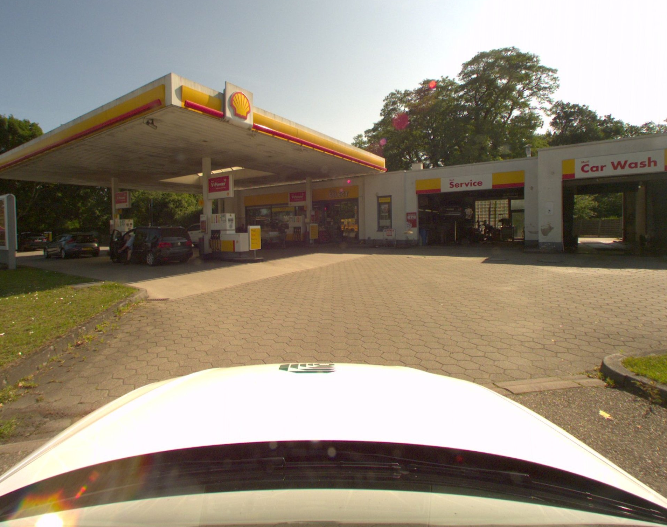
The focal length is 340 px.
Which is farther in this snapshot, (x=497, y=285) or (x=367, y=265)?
(x=367, y=265)

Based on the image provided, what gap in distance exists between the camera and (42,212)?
3258cm

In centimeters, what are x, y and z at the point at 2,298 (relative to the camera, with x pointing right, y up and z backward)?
(-721, -76, -684)

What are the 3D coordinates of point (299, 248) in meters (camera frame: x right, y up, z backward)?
(-2.23, 0.94, -21.12)

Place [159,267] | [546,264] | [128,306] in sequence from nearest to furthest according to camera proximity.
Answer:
[128,306] → [546,264] → [159,267]

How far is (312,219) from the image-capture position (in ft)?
75.4

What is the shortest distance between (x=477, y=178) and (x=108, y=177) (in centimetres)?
2185

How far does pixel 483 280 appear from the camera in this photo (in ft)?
30.5

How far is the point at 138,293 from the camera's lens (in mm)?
7295

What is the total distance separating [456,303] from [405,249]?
11.8 meters

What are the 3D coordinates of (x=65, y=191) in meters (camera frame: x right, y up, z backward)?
(-27.24, 7.17, -31.58)

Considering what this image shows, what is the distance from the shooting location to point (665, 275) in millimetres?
9112

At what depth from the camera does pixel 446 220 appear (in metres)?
23.2

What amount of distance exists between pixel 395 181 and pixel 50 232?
116ft

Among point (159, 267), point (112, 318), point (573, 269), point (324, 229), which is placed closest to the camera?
point (112, 318)

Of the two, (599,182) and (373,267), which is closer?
(373,267)

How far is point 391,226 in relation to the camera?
2119 cm

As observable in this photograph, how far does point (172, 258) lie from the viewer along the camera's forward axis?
13135mm

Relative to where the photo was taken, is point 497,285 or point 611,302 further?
point 497,285

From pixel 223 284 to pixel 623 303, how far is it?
28.0 ft

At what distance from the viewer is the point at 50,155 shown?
1344cm

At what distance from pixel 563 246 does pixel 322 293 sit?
12950 mm

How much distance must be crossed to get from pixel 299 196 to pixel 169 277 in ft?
46.4
